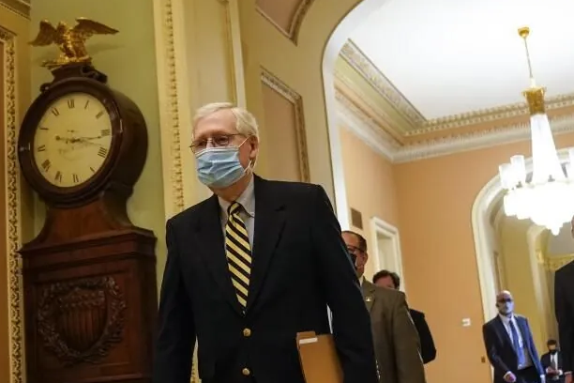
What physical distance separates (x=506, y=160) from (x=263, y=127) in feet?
25.1

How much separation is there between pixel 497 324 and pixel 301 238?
5784 mm

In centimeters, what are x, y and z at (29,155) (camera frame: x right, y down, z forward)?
(-147, -21, 487)

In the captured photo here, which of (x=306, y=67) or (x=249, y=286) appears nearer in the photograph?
(x=249, y=286)

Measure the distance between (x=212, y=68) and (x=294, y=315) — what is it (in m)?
3.36

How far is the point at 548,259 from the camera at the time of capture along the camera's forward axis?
16951 millimetres

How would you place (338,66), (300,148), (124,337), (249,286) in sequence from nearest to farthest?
(249,286) → (124,337) → (300,148) → (338,66)

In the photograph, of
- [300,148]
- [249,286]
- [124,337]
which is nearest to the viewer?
[249,286]

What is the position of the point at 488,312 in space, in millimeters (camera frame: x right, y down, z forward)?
(2865, 1727, 12422)

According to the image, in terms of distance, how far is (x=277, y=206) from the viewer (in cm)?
215

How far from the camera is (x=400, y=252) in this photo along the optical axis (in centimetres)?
1282

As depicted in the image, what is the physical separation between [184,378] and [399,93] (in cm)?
994

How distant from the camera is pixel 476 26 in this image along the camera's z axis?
10.0 metres

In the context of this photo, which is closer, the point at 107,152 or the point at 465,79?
the point at 107,152

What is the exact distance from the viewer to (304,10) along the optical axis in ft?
23.7

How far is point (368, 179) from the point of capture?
1182 centimetres

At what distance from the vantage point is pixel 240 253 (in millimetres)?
2116

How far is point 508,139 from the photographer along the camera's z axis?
509 inches

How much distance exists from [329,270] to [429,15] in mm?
7916

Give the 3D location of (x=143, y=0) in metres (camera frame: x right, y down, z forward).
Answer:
(-0.84, -1.11, 5.10)

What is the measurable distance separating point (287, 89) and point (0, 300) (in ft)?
9.85

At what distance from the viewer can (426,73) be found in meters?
11.3

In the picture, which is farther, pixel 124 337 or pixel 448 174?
pixel 448 174
